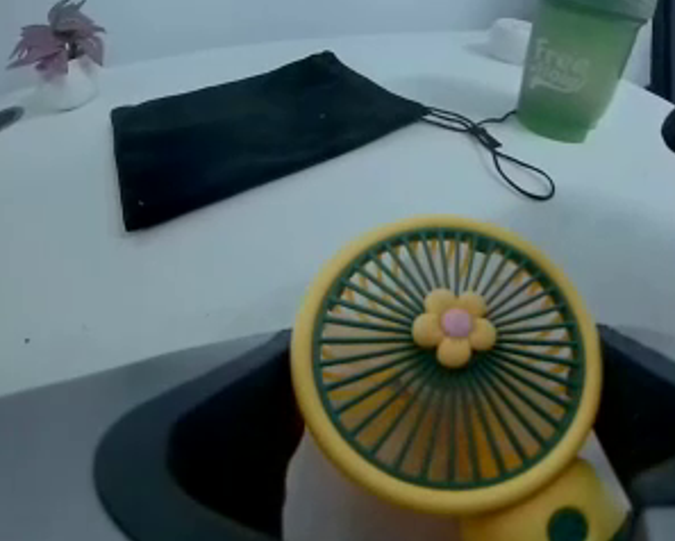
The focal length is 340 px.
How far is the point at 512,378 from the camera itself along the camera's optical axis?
9.4cm

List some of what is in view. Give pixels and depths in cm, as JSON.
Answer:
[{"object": "fan", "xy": [446, 360], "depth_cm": 9.2}]

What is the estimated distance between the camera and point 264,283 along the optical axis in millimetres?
153

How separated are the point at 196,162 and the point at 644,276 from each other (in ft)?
0.813

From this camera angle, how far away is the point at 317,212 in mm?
177

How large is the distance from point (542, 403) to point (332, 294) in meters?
0.068

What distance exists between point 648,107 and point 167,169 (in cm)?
42.7

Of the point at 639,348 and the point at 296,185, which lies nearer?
the point at 639,348

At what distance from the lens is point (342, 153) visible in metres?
0.207

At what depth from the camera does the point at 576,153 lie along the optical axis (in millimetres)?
190

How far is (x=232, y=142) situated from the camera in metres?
0.209

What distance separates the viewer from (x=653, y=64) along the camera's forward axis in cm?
27.8

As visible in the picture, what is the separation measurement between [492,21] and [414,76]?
37.1 cm

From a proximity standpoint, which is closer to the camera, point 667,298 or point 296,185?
point 667,298

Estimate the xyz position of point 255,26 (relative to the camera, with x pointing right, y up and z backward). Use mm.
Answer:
(-131, 312, -398)

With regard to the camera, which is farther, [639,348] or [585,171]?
[585,171]

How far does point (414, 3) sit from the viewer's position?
0.416 m

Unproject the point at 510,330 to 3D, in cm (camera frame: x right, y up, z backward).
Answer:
(5.0, -2.1, -9.8)
